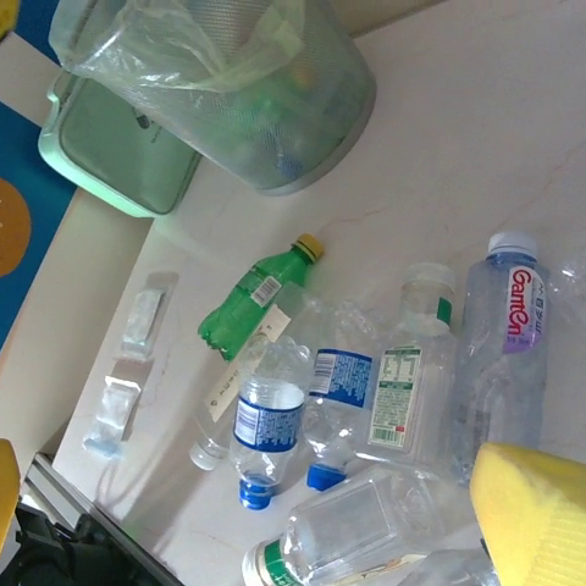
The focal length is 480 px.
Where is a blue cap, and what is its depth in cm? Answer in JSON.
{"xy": [320, 479], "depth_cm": 38.1}
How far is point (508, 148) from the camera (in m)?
0.425
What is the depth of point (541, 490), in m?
0.074
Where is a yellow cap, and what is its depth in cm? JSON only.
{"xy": [307, 243], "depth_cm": 51.8}
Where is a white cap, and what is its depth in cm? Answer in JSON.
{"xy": [521, 243], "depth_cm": 34.5}
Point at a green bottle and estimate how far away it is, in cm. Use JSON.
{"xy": [233, 320], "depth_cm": 49.8}
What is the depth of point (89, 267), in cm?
84.4
